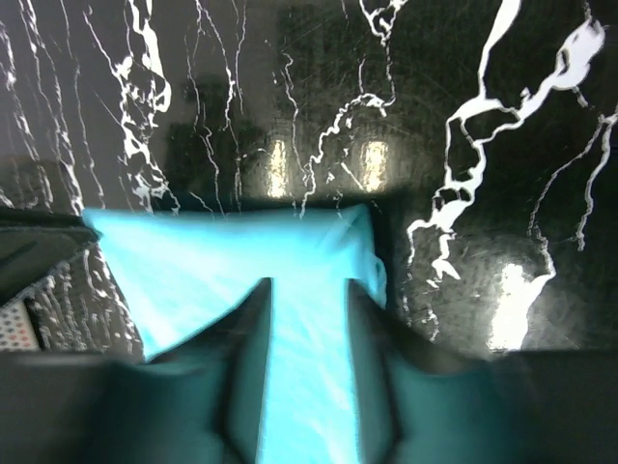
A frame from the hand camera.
### Should the hand be moved left or right to match up with the turquoise cloth at x=185, y=268?
(a) left
(b) right
a

